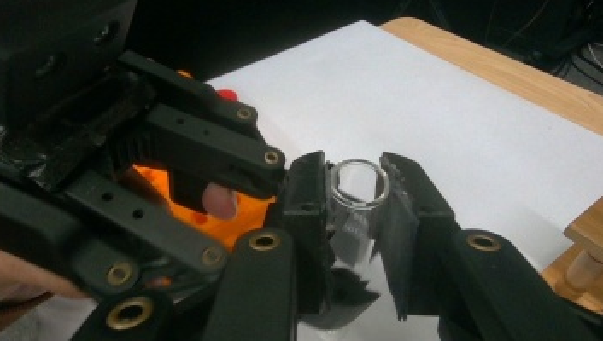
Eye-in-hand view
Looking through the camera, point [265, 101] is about 456 mm away.
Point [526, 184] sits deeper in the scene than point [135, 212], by 205 mm.
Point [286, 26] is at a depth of 1128 mm.
